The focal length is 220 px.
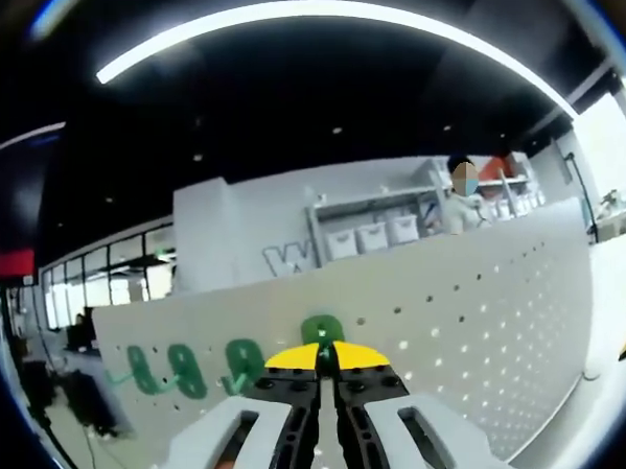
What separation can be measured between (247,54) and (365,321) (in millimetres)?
2005

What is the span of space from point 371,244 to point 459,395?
1.980 m

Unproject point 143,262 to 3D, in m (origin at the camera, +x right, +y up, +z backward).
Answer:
(-2.857, -0.451, -2.924)

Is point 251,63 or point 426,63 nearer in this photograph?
point 251,63

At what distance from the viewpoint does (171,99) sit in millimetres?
1431

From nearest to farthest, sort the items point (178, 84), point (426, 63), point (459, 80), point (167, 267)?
point (178, 84) < point (426, 63) < point (459, 80) < point (167, 267)

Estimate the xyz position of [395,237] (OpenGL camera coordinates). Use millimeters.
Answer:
(798, -28, -2050)

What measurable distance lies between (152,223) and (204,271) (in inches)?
67.12

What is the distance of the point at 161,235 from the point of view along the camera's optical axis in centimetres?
306.9

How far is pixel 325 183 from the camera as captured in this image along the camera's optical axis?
2.812 meters

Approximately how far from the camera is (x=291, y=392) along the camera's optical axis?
62 mm

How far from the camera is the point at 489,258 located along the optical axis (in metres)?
0.141

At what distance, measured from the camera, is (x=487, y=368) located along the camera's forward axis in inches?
4.73

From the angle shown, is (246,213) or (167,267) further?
(167,267)

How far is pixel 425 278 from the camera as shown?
137 mm

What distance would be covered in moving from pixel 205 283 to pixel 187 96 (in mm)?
1942

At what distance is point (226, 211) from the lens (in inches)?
99.69

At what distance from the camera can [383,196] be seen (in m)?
2.248

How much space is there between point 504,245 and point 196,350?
26.1 cm

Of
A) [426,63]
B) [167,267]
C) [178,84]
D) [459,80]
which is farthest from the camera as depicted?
[167,267]

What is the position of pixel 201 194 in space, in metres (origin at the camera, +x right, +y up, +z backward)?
(-1.410, 0.503, -2.522)

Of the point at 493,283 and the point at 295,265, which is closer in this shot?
the point at 493,283

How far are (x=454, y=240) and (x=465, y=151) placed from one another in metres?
4.068
